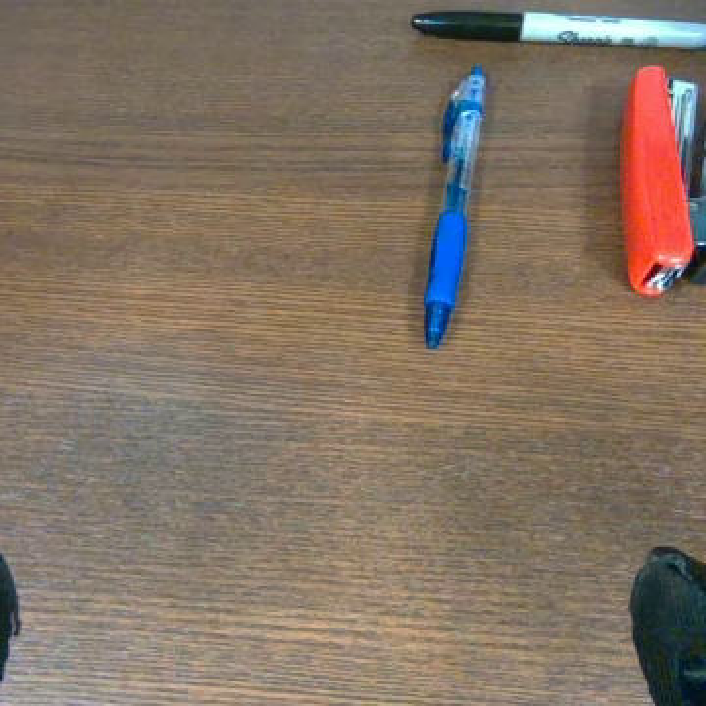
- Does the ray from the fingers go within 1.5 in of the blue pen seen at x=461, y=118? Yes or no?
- No
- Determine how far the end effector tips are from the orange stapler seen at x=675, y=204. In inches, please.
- Close to 8 in.
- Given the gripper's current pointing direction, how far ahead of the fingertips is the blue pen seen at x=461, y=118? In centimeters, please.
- Approx. 21 cm.
